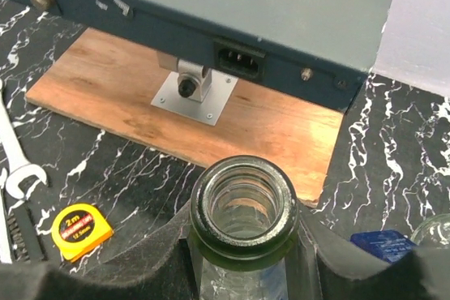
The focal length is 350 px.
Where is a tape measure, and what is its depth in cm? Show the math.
Position in the image: (82, 229)
Endpoints: (64, 208), (92, 249)
Apparent span = √((92 − 64)² + (249 − 208)²) = 50 px
Real span ≈ 6.0 cm
Distance = focal length × real span / apparent span = 350 × 6.0 / 50 = 42.0 cm
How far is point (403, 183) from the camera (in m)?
0.49
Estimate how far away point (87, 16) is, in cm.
22.0
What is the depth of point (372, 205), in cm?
47.3
